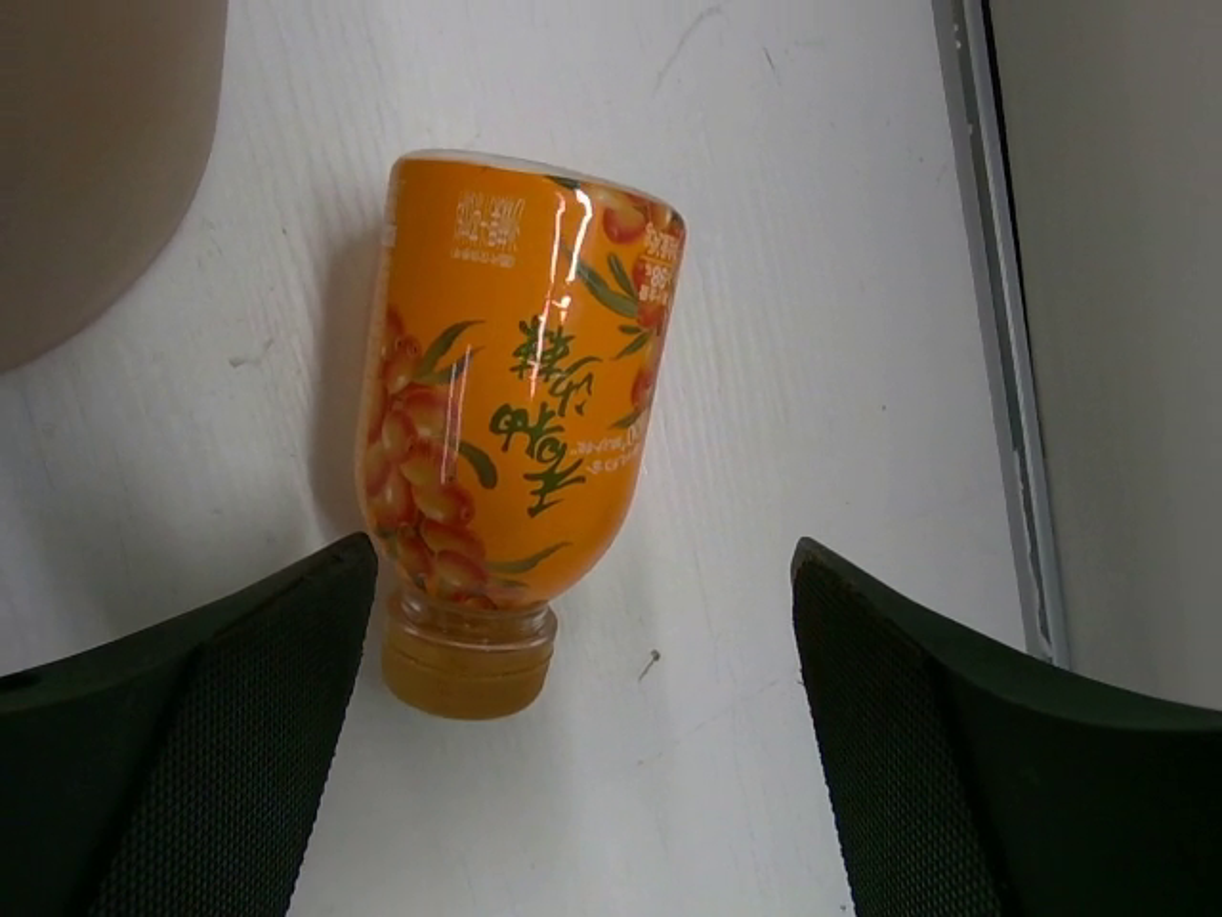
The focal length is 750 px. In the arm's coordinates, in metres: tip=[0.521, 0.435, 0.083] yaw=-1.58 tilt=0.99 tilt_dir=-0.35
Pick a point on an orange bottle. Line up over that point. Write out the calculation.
Orange bottle: at (506, 411)
Where the gripper would land: (579, 553)
Offset right in the picture ≈ -0.019 m
Offset up in the picture ≈ 0.027 m
Picture right, in the arm's axes = (cos(yaw), sin(yaw)) = (cos(-1.58), sin(-1.58)) = (-0.009, -1.000)
Picture up, in the arm's axes = (-sin(yaw), cos(yaw)) = (1.000, -0.009)
Move = offset right · picture right + offset up · picture up = -0.019 · (-0.009, -1.000) + 0.027 · (1.000, -0.009) = (0.027, 0.019) m
Target = tip + move = (0.521, 0.435) + (0.027, 0.019) = (0.548, 0.454) m
Distance to move = √(0.027² + 0.019²) = 0.033 m
Lined up before the move (within 0.02 m)? 0.033 ≥ 0.02, so no
